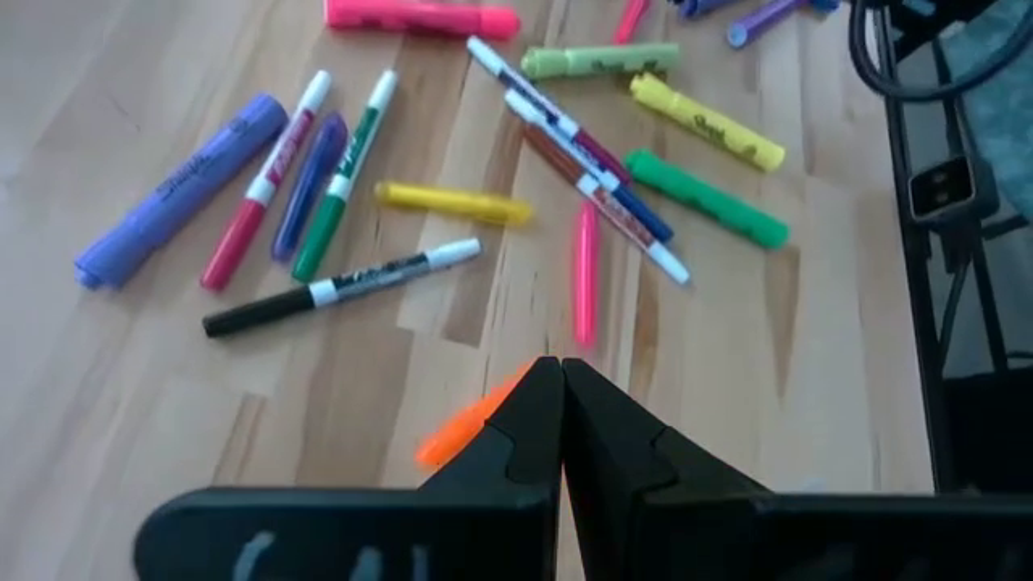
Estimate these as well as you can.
> Does the orange marker located at (439, 444) appear to the left or to the right of the pink marker located at (246, 220) in the frame?
right
> As the frame is displayed, does the orange marker located at (439, 444) sit down or up from the purple marker located at (108, 263)?
down
> The purple marker located at (108, 263) is the target. Which way does the orange marker located at (439, 444) have to move in the image to reach it, right or left?
left
> Taking the orange marker located at (439, 444) as the starting point, is the pink marker located at (246, 220) up or down in the frame?
up
